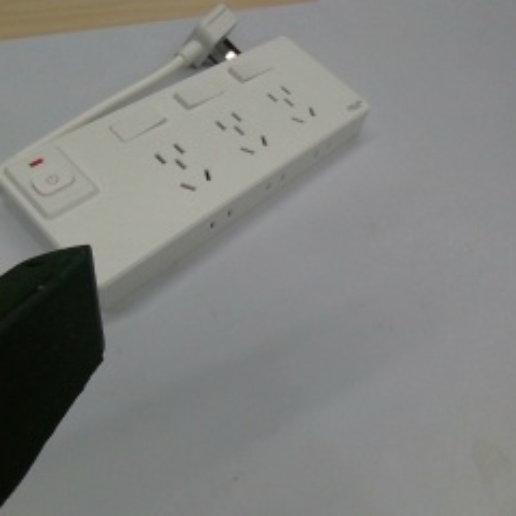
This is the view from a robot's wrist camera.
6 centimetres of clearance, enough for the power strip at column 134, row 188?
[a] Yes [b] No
[b]
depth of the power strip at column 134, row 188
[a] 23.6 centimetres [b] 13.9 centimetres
[a]
